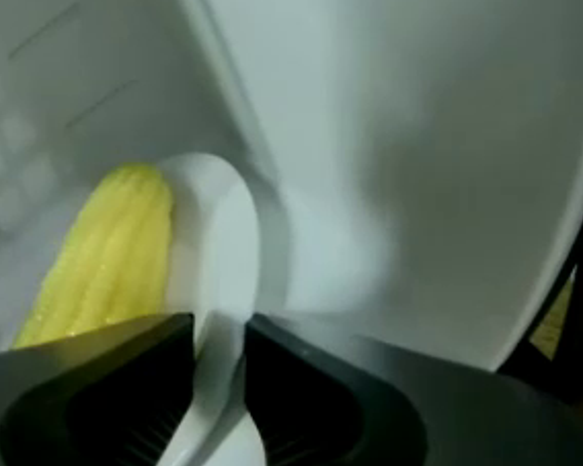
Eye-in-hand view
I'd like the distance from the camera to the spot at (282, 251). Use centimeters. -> Maybe 14.4 cm.
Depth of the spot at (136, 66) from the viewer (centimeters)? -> That's 16.1 cm.
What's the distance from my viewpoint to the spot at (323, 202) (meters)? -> About 0.121 m from the camera.
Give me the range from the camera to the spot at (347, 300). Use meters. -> The spot at (347, 300) sits about 0.117 m away.
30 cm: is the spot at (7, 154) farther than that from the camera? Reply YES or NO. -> NO
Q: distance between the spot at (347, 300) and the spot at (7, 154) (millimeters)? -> Somewhere around 225 mm.
